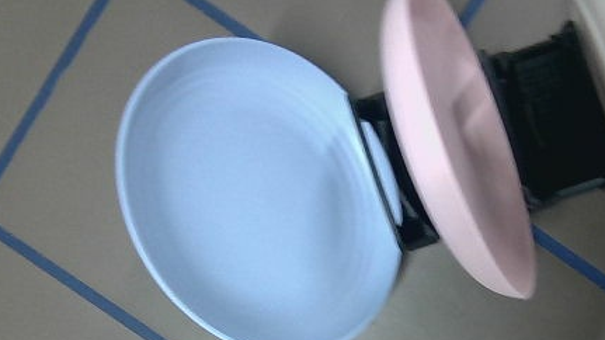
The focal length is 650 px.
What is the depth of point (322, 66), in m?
0.498
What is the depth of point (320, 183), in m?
0.464
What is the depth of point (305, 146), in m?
0.458
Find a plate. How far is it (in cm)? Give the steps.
Pixel: (258, 225)
Endpoints: (133, 241), (367, 160)
Size in pixels = sqrt((367 - 133)^2 + (241 - 160)^2) = 248 px
Actual size: about 16.4 cm
Depth = focal length * actual size / size in pixels = 650 * 16.4 / 248 = 43.0 cm
